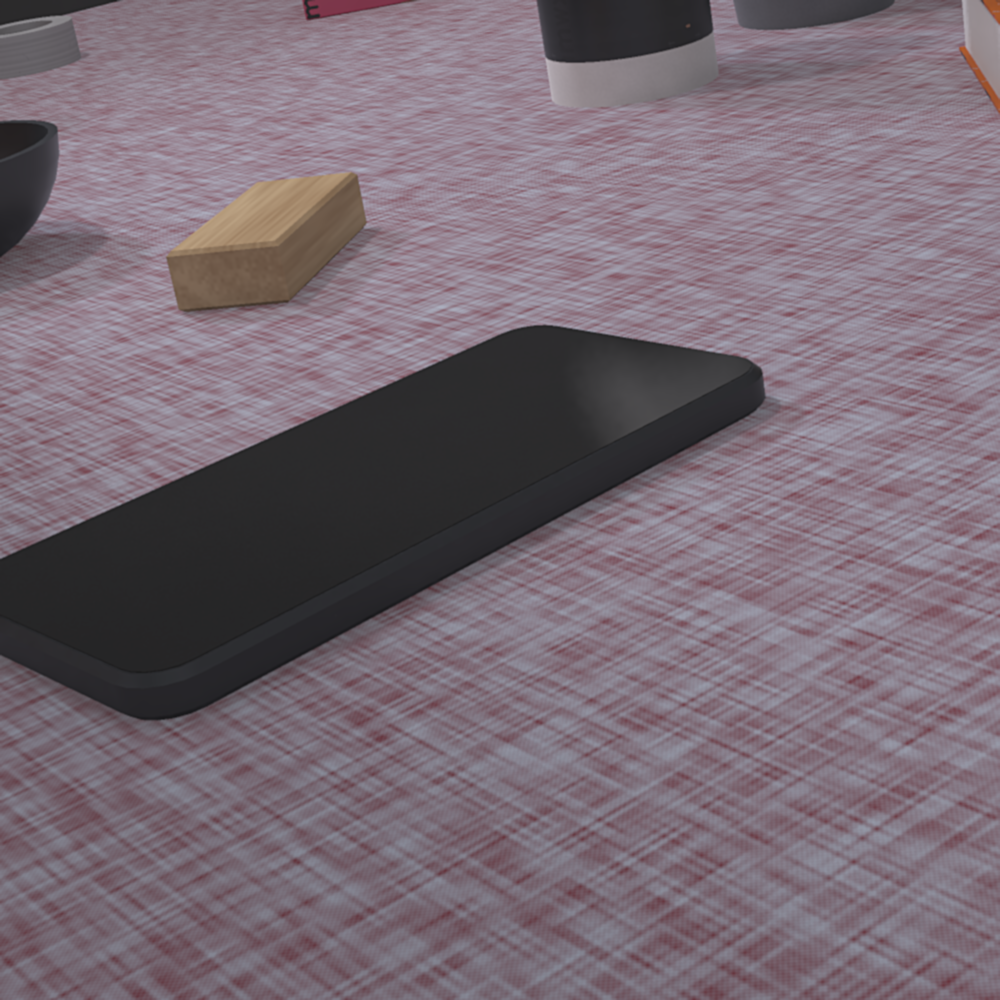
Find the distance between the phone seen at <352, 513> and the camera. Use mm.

343

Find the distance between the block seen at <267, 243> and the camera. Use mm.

496

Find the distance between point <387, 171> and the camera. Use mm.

621

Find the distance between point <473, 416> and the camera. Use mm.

378

